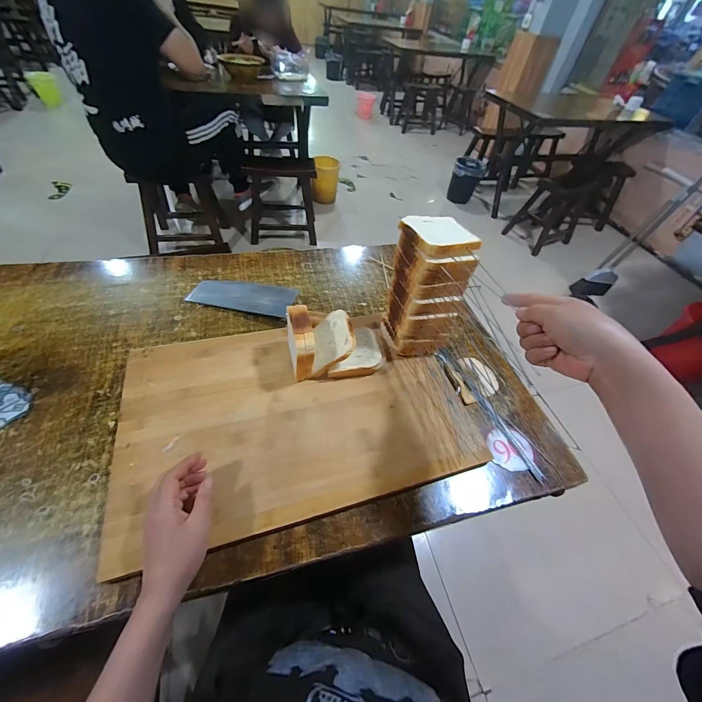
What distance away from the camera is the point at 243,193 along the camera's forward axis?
1785 millimetres

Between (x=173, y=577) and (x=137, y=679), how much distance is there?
0.084 m

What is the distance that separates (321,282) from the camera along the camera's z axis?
2.428ft

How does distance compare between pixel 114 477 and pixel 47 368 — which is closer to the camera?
pixel 114 477

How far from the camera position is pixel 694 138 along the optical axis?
1.665 meters

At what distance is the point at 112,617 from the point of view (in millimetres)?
346

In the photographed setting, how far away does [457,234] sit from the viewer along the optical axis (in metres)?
0.474

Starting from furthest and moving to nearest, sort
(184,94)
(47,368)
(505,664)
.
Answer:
(184,94) > (505,664) > (47,368)

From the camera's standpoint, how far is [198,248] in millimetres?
1823

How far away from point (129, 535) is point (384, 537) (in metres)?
0.326

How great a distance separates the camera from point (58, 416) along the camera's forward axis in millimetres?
481

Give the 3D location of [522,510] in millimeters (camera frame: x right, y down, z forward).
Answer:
(547, 507, 984)

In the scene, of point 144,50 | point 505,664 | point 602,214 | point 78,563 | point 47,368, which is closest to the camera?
point 78,563

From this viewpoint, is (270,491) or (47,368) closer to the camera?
(270,491)

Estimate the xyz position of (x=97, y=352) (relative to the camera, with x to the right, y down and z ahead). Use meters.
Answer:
(-0.461, 0.003, 0.562)

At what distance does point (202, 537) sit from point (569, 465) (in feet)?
1.791

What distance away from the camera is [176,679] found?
0.781 meters

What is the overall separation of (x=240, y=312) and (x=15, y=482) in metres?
0.418

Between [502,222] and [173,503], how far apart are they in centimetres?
248.7

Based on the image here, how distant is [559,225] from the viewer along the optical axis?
2023 mm

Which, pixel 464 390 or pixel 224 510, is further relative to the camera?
pixel 464 390

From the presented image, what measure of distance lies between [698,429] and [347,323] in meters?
0.416

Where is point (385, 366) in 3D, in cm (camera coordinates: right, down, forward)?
(6.4, 2.8, 57.7)
